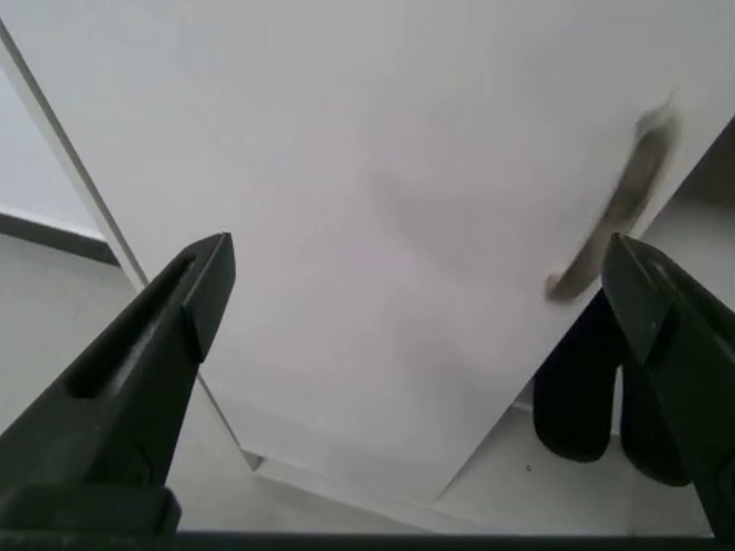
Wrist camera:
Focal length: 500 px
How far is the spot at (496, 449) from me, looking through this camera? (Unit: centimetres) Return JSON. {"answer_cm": 65.5}
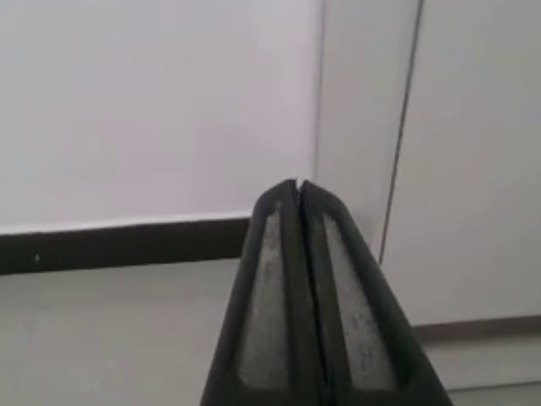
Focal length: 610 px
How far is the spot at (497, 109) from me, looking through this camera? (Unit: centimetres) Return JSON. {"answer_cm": 48.5}
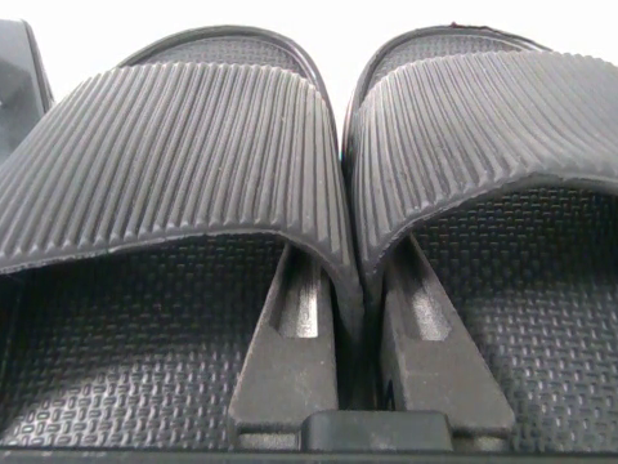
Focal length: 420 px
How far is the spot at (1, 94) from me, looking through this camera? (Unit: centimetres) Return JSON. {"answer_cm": 39.7}
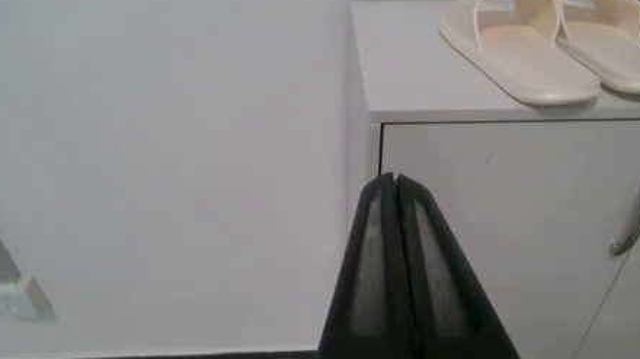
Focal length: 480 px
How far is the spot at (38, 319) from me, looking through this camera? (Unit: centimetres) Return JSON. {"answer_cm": 86.1}
